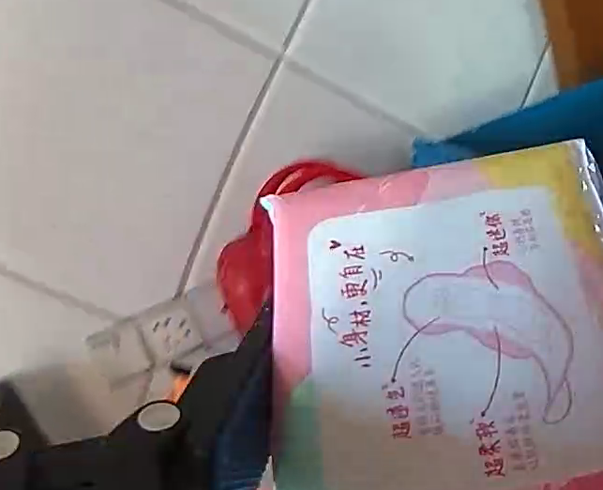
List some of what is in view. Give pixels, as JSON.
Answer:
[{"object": "Kotex pack", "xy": [458, 365]}]

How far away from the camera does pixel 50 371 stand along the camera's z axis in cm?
76.2

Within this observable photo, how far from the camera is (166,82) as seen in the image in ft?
2.388

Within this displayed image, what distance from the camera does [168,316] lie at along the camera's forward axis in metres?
0.798

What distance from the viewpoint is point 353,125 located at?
828mm

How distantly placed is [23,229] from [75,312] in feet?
0.427

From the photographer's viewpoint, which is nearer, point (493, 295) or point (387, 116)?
point (493, 295)

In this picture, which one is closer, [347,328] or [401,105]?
[347,328]

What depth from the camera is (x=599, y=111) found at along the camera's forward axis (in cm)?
66.0

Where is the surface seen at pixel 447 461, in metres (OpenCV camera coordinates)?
(0.020, 0.033, 0.081)

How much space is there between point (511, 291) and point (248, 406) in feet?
0.151

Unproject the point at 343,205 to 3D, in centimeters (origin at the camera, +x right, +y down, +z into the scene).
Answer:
(0.8, -0.7, 10.6)

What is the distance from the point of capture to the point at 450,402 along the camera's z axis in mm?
84

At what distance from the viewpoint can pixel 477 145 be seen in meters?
0.638

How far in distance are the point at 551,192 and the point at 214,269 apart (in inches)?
29.03

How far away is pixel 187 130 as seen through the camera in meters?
0.752

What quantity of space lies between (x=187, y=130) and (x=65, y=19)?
0.736 ft

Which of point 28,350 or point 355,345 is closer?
point 355,345
